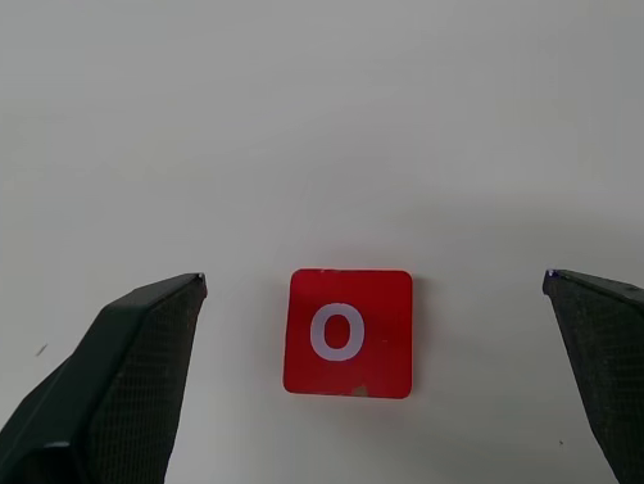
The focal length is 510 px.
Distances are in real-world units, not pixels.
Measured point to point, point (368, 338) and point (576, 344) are 4.5 cm apart.
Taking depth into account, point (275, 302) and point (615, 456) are 8.0 cm apart.
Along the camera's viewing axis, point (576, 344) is 9.1 cm out.
